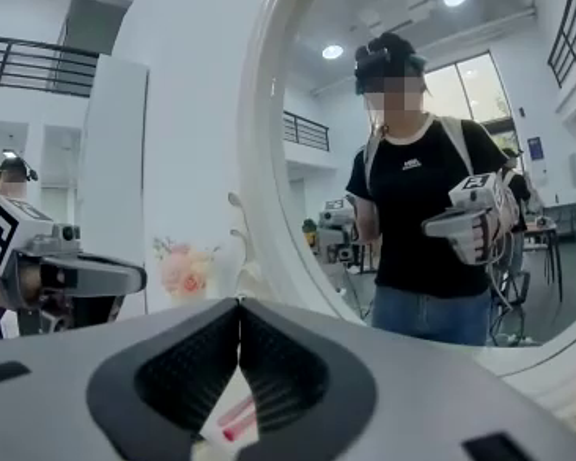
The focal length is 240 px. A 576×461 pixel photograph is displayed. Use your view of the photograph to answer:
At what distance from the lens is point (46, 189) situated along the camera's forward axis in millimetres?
2409

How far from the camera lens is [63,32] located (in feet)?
6.04

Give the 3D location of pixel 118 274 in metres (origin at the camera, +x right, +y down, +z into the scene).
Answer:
(-0.158, 0.049, 0.194)

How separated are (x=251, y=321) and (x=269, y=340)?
0.60 inches

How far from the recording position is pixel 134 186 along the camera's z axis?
0.89m

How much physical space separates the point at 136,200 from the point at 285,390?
3.480 ft

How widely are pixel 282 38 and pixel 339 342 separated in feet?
1.33

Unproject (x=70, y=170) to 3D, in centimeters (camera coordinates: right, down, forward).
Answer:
(-334.1, -79.4, 265.2)

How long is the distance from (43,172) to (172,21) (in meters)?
2.98

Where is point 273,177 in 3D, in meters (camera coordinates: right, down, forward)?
(-0.022, -0.080, 0.351)

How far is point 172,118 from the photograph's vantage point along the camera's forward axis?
63.5 centimetres

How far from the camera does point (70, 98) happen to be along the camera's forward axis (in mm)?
2044

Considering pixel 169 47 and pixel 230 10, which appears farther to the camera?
pixel 169 47

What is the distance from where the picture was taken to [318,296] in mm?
315

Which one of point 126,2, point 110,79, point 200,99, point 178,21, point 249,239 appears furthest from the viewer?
point 126,2

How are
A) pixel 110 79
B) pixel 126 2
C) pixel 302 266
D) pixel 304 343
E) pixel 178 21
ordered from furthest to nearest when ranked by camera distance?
pixel 126 2
pixel 110 79
pixel 178 21
pixel 302 266
pixel 304 343

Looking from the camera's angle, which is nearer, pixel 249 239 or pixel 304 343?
pixel 304 343

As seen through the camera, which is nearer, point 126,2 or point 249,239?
point 249,239

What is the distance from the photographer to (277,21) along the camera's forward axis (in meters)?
0.28

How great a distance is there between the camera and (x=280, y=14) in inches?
11.01

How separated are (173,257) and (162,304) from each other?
0.51 metres

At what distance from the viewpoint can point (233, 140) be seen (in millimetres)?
399

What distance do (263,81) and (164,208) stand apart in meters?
0.56
